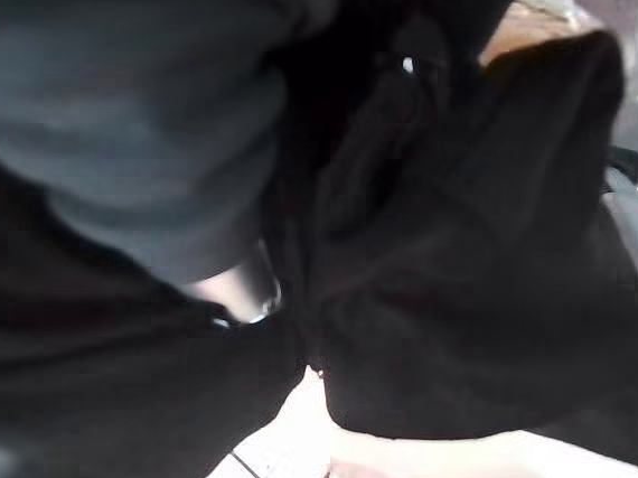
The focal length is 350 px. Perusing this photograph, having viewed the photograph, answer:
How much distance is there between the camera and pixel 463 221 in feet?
0.262

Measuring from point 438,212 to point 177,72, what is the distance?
57 millimetres

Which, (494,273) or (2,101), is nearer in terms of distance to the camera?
(2,101)

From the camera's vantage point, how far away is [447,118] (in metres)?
0.080

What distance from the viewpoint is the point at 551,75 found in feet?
0.254

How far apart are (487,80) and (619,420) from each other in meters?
0.121

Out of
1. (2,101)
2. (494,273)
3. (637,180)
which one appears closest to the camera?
(2,101)

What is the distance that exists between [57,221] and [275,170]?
5.2 centimetres

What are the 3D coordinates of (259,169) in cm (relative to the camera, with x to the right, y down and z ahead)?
(-1.1, -1.3, 6.6)

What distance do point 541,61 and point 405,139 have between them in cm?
3.2

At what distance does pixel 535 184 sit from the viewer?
81mm

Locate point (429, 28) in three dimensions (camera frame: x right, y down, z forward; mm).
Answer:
(28, -54, 96)

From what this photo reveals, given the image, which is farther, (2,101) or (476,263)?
(476,263)

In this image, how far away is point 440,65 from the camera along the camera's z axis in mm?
82

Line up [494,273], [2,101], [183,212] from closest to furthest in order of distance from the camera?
[2,101] < [183,212] < [494,273]

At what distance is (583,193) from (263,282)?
80 mm

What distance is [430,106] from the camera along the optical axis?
0.080 meters

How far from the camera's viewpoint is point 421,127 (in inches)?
3.17

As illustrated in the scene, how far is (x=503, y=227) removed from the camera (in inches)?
3.22

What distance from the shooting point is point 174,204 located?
6.1 centimetres

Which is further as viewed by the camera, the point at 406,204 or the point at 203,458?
the point at 203,458

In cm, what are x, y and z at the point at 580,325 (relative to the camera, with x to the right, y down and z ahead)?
(6.4, 2.1, 8.6)
